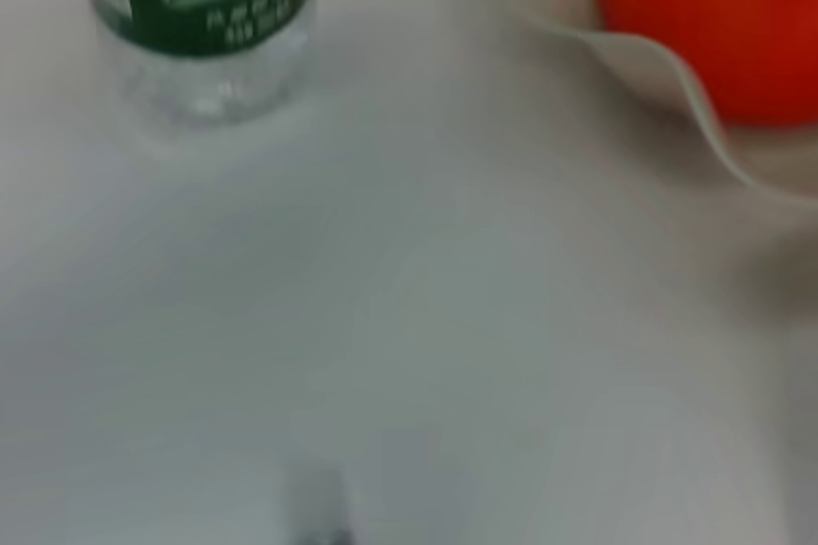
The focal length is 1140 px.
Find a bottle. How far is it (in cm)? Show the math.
Location: (208, 21)
Edges: (108, 34), (308, 34)
Size in pixels = 308 - 108 = 200 px
Physical size ≈ 5.2 cm
Depth = focal length · physical size / size in pixels = 1140 · 5.2 / 200 = 29.6 cm
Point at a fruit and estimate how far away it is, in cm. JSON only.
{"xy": [790, 31], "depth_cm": 27.4}
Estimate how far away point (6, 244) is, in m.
0.300
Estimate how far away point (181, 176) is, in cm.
30.9
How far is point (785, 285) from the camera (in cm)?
29.6
